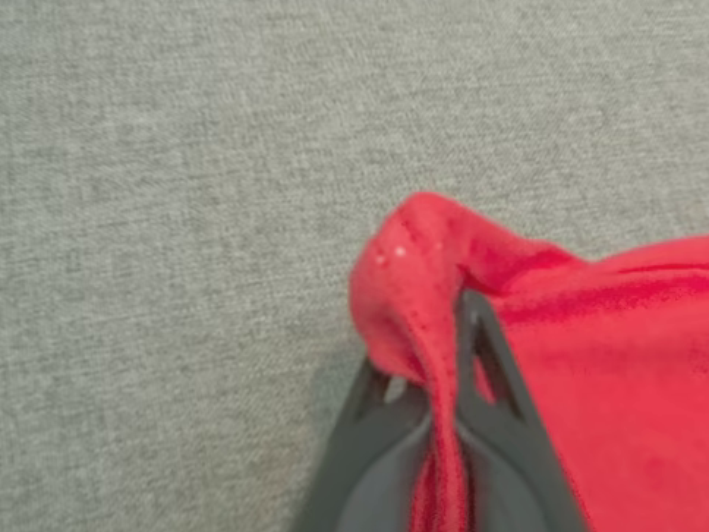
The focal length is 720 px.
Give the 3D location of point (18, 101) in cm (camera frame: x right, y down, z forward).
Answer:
(-7.0, -3.4, 15.4)

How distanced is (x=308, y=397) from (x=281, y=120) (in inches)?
2.49

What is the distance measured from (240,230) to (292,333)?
0.02m

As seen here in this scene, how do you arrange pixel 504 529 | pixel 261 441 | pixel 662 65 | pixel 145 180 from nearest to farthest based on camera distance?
pixel 504 529, pixel 261 441, pixel 145 180, pixel 662 65

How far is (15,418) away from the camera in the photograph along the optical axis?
125 mm

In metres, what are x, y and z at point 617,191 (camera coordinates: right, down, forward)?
(0.061, -0.017, 0.162)

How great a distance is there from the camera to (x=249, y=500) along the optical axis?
0.12m

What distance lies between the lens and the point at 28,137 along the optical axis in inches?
5.92

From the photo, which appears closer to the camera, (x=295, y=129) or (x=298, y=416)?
(x=298, y=416)

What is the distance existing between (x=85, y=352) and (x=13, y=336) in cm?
1.3

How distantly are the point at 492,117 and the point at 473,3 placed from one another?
0.04 metres

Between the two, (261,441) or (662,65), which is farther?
(662,65)

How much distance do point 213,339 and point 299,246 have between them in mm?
26

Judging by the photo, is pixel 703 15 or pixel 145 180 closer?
pixel 145 180

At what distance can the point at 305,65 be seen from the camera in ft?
0.55

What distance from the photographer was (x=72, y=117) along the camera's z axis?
0.15 m

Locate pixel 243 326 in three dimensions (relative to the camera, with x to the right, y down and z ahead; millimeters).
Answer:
(-20, 11, 137)

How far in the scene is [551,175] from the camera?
0.531 feet

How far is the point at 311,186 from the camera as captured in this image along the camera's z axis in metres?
0.15

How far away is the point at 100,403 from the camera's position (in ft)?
0.42

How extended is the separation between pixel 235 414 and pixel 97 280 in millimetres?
37

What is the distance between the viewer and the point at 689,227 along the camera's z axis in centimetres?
15.9

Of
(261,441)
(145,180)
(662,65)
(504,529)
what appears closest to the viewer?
(504,529)
